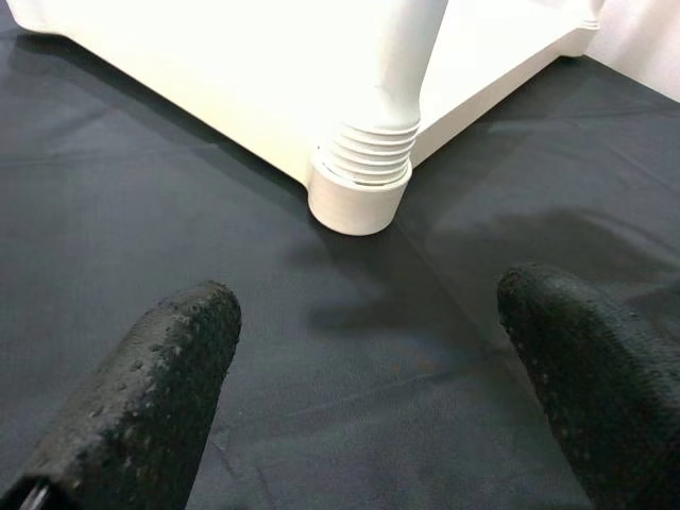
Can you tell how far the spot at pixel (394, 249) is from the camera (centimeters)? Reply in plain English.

27.5 cm, roughly.

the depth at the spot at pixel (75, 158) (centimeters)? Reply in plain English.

That's 26.7 cm.

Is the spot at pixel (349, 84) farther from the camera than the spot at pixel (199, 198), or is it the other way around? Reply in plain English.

The spot at pixel (199, 198) is further away.

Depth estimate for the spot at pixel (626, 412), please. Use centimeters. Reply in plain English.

Around 6.5 cm.

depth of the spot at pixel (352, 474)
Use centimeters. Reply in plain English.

The camera is 18.3 cm from the spot at pixel (352, 474).

